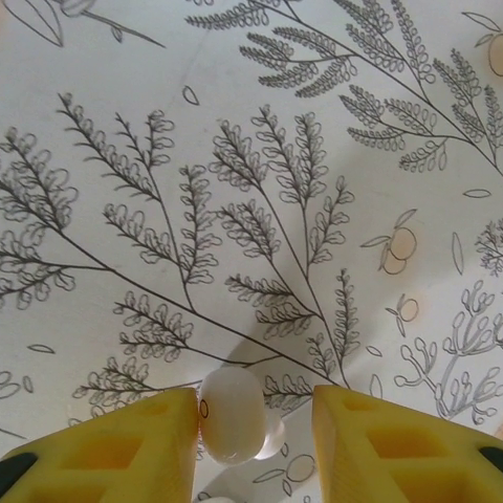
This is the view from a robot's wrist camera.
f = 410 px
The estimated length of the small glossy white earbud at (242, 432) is 0.022 meters.
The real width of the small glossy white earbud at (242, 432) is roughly 0.015 meters.
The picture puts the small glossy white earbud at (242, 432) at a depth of 0.090 meters.
